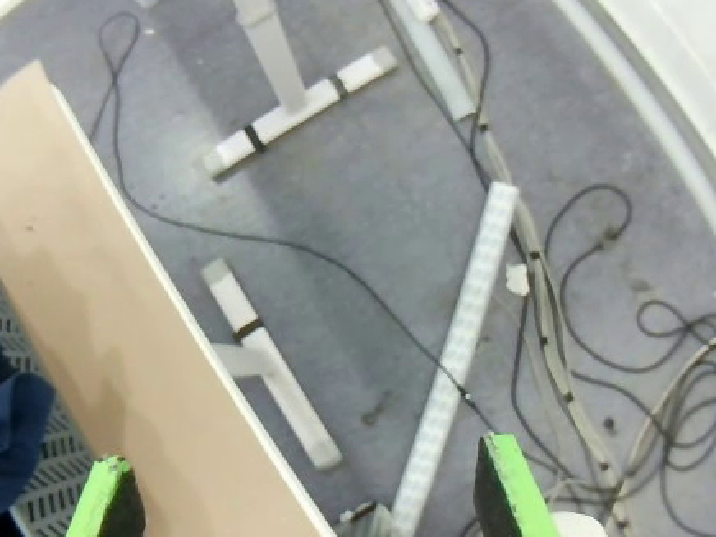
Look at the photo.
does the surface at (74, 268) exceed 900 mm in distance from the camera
No.
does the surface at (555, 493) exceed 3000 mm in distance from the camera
No.
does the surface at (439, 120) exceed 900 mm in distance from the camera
Yes.
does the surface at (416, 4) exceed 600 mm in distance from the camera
Yes.
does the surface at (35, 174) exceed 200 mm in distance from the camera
Yes.
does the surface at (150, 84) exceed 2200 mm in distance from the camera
No.
